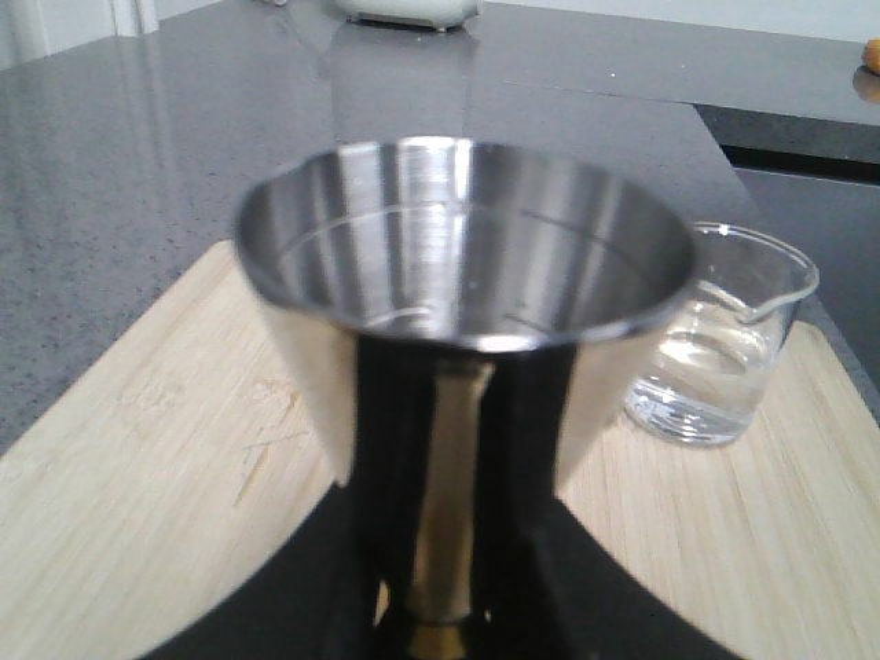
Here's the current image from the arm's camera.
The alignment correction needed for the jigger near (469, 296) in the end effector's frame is 4 mm to the right and 41 mm up.
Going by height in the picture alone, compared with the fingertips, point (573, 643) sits lower.
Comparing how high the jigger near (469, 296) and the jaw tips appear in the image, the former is higher.
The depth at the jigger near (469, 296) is 90 mm.
